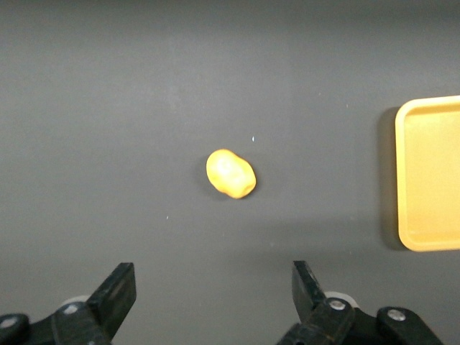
What's the grasp width for the yellow potato at column 231, row 174?
Answer:
3.6 inches
